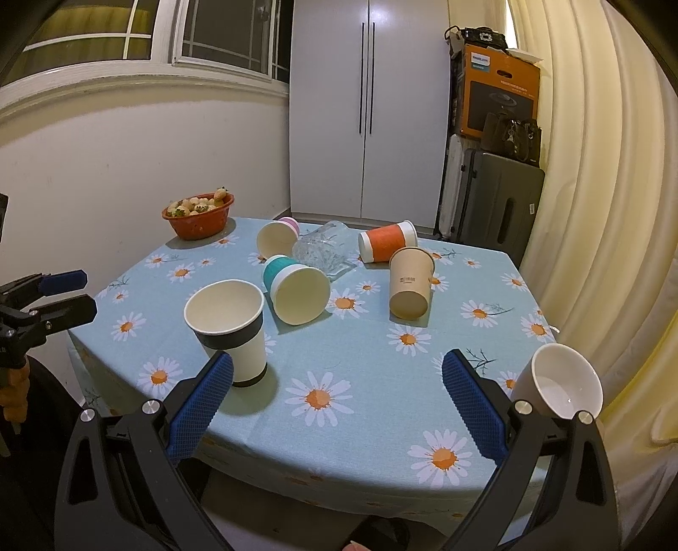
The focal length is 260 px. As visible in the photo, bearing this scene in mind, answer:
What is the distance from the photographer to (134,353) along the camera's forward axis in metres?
0.26

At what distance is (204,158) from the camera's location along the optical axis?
915 mm

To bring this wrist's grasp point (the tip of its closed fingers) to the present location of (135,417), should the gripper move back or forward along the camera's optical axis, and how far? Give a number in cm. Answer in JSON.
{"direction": "back", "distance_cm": 7.5}

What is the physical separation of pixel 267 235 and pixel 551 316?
124.1 centimetres

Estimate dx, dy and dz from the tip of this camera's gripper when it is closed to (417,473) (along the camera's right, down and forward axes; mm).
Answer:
(67, 126, 39)

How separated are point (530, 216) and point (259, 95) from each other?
1.54m

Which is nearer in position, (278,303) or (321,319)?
(278,303)

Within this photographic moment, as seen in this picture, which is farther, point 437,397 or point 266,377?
point 266,377

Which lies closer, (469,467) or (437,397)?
(469,467)

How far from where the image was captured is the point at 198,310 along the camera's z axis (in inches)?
8.52

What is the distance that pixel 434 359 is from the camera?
0.28 meters

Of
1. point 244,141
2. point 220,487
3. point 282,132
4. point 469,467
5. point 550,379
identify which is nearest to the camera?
point 469,467

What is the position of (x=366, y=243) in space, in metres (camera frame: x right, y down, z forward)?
(0.050, -0.065, 0.431)

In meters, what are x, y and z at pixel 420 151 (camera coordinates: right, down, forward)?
(0.516, -0.804, 1.405)

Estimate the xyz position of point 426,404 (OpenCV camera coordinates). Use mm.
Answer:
(90, 123, 229)

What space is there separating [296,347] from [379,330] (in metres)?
0.10

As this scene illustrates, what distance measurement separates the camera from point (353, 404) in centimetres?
23.3

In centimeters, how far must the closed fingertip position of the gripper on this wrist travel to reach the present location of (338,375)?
14.8

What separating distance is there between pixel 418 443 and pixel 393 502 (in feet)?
0.21

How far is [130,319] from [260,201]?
1.28m

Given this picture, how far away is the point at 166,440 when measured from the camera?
5.3 centimetres

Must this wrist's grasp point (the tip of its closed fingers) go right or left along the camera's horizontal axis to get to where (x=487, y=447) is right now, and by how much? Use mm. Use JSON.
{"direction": "right", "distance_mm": 47}

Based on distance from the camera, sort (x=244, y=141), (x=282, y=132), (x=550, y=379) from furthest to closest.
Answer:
(x=282, y=132) > (x=244, y=141) > (x=550, y=379)

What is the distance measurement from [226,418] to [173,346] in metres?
0.13

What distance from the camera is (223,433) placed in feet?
0.64

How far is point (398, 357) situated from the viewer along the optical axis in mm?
283

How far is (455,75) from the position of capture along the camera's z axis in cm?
105.4
